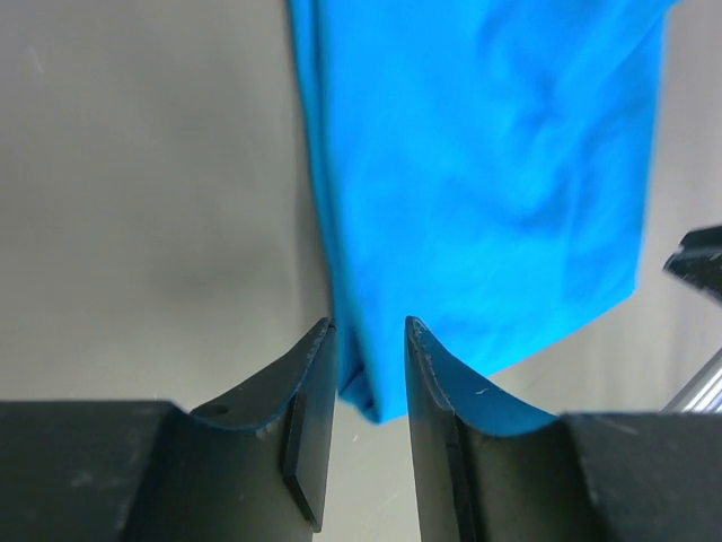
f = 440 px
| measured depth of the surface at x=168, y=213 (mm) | 146 |
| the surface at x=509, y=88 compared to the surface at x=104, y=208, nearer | surface at x=104, y=208 |
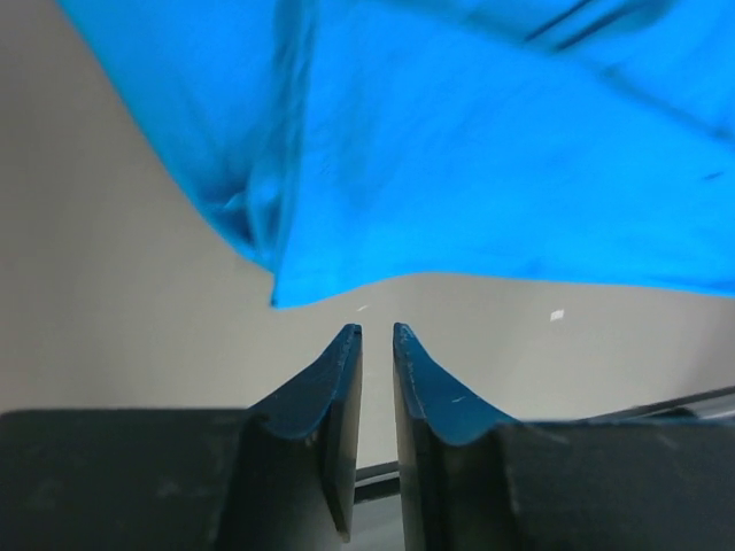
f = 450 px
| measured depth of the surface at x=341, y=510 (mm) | 85 |
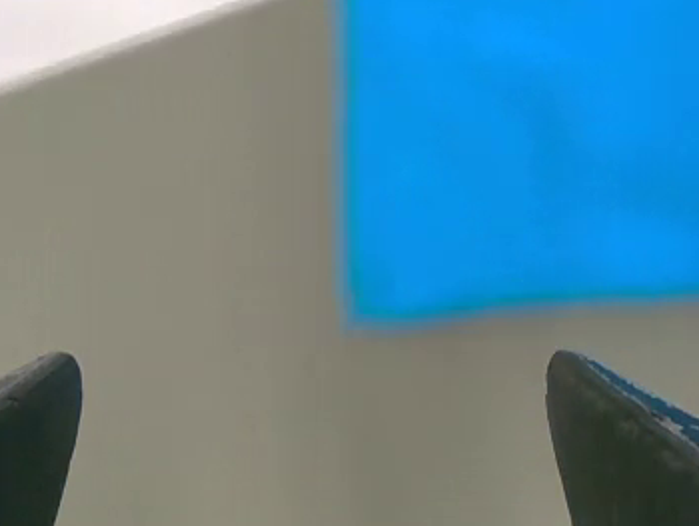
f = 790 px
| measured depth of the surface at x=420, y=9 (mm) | 494 |
